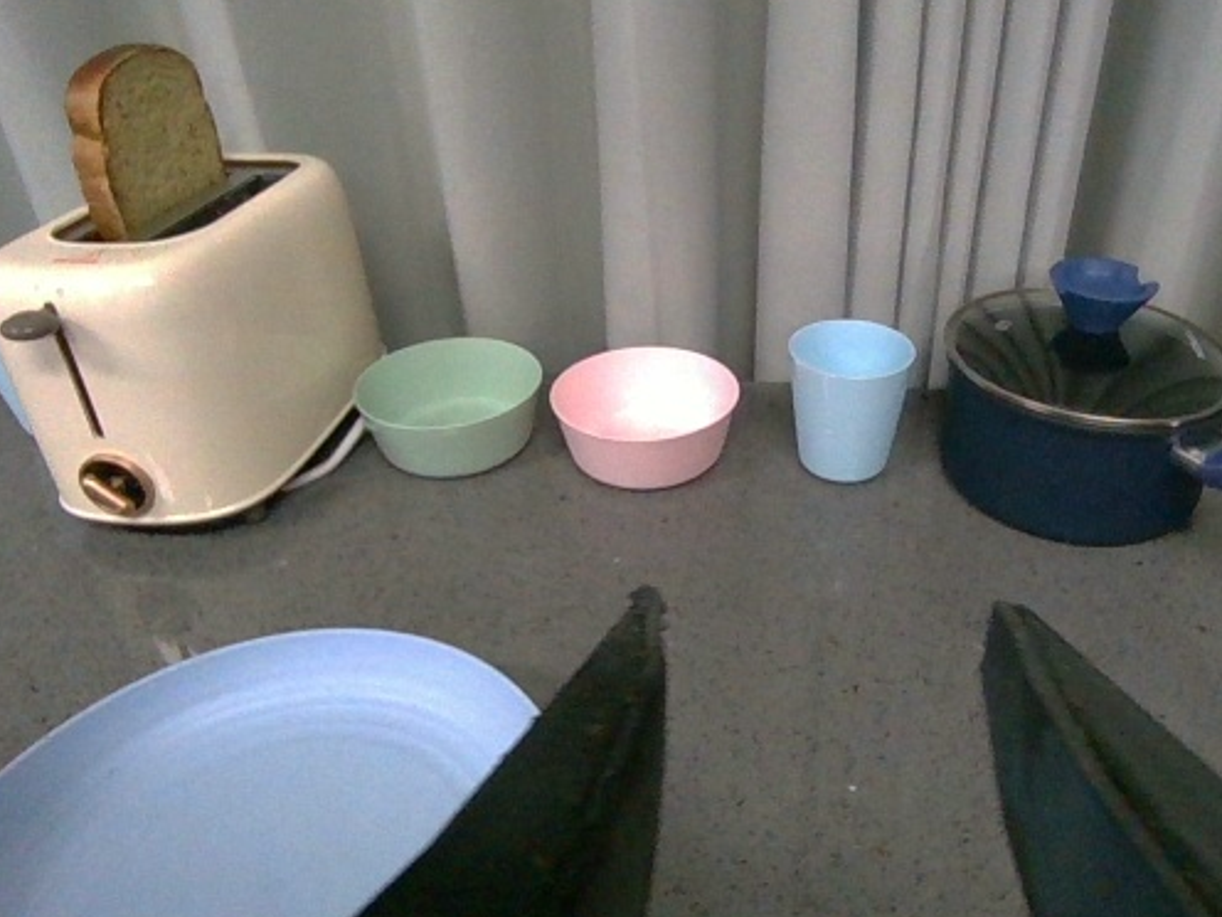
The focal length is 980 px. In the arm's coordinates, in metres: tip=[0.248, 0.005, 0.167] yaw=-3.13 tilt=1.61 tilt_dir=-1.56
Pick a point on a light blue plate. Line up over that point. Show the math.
Light blue plate: pixel (225, 807)
Where the gripper would land: below the picture
Error right in the picture ≈ -0.216 m
Error up in the picture ≈ 0.189 m
Picture right, in the arm's axes = (cos(yaw), sin(yaw)) = (cos(-3.13), sin(-3.13)) = (-1.000, -0.012)
Picture up, in the arm's axes = (-sin(yaw), cos(yaw)) = (0.012, -1.000)
Move = error right · picture right + error up · picture up = -0.216 · (-1.000, -0.012) + 0.189 · (0.012, -1.000) = (0.218, -0.186) m
New position = tip + move = (0.248, 0.005) + (0.218, -0.186) = (0.466, -0.181) m
Distance to move = √(0.218² + (-0.186)²) = 0.287 m
Lined up already (within 0.02 m)? 0.287 ≥ 0.02, so no
